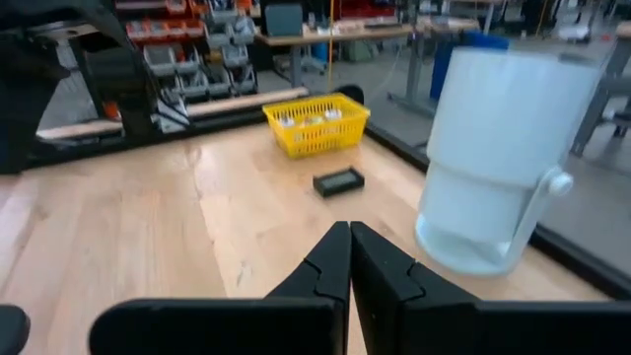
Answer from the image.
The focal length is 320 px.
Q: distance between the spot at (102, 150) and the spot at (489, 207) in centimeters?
58.4 centimetres.
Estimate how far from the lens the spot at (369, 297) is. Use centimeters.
7.9 centimetres.
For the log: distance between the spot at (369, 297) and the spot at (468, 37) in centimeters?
324.4 centimetres.
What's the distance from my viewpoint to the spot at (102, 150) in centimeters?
54.2 centimetres.
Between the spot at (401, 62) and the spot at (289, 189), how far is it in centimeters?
461.0 centimetres.
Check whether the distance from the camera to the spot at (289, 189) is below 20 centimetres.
No.
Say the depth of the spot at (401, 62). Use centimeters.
455.1 centimetres.
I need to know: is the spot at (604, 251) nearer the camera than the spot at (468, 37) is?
Yes.
